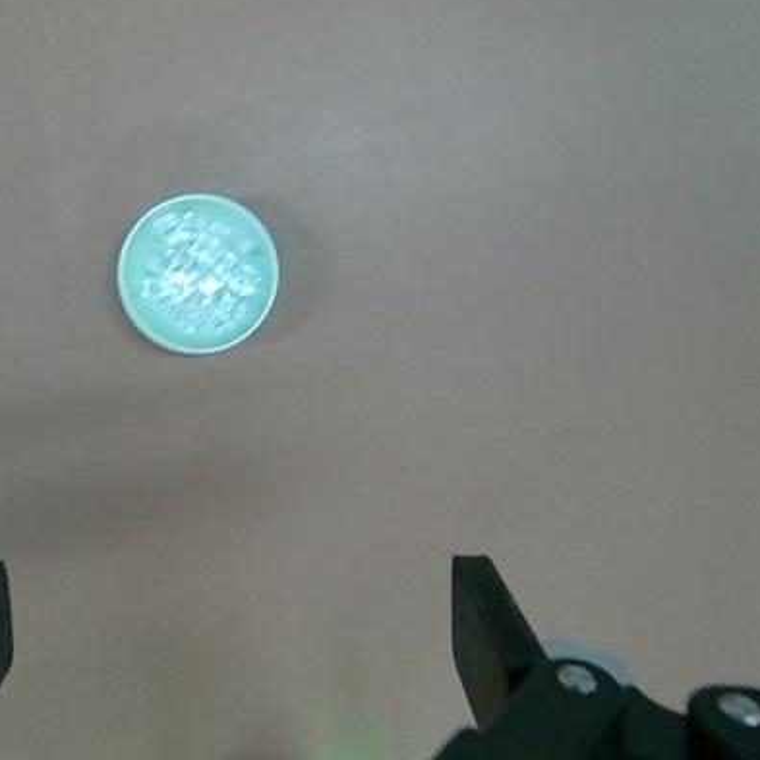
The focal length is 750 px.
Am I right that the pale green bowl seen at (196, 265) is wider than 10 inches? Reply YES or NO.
NO

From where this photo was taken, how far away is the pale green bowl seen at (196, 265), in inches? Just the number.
26.0

